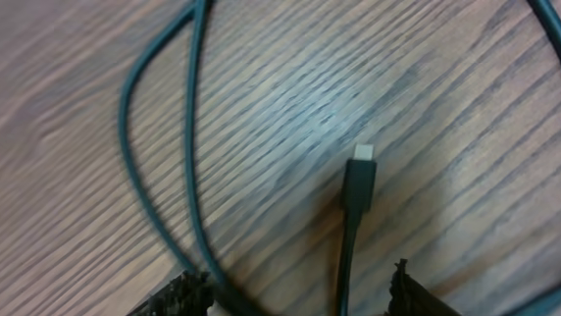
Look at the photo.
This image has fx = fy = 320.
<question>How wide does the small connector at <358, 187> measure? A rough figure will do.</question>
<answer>Probably around 12mm.</answer>
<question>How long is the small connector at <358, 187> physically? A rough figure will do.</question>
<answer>Looks like 28mm.</answer>
